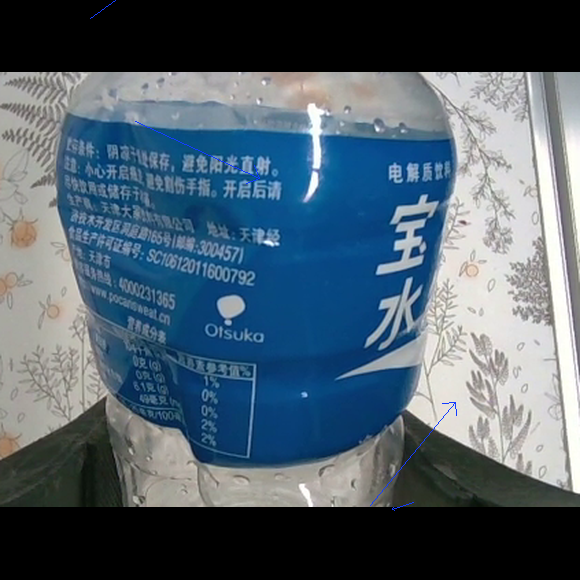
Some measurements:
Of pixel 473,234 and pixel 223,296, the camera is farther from pixel 473,234.
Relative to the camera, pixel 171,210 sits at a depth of 7 cm.
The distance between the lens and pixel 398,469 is 10 cm.
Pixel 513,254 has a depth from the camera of 34 cm.
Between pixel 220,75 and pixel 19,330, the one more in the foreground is pixel 220,75.
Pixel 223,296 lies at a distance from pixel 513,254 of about 31 cm.
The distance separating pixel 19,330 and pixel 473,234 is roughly 29 cm.
